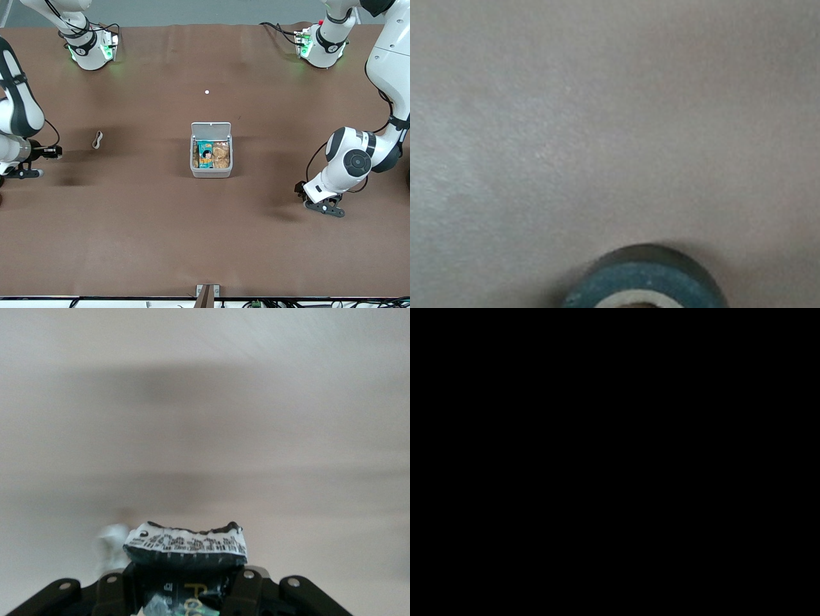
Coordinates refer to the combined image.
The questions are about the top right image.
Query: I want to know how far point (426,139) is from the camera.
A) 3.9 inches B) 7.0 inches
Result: B
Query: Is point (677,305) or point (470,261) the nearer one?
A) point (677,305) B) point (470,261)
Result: A
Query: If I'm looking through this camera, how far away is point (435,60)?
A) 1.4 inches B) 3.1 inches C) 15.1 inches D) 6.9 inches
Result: D
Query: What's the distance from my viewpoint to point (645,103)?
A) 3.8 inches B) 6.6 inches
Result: B
